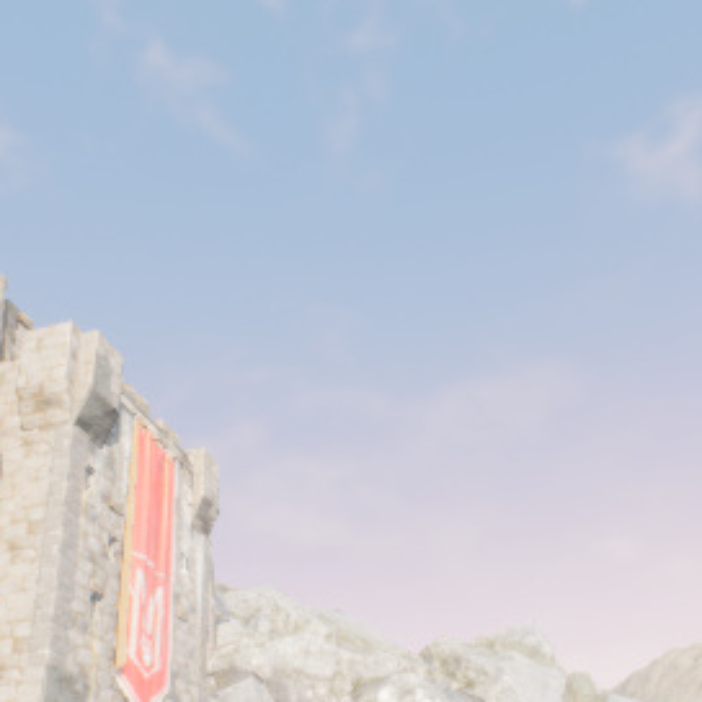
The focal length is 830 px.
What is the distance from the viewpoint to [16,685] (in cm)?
1817

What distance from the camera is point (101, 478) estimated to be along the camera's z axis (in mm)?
22816

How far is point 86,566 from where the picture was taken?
20917mm

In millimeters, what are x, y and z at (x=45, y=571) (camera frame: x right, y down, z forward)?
(-7522, 5522, 19661)

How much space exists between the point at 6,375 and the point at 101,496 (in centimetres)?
454

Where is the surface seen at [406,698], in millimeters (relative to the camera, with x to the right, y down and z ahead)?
(2458, 15715, 35371)

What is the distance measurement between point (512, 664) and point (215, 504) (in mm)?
19122

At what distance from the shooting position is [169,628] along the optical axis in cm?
2444

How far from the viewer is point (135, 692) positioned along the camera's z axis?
70.0 ft

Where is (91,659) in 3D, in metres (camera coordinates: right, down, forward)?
(-6.61, 7.93, 20.10)

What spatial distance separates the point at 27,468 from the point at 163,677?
7.41 metres

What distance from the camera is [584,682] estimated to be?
151 ft

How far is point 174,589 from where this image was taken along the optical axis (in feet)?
84.1

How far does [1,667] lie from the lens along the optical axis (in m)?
18.5

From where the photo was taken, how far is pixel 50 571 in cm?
1962
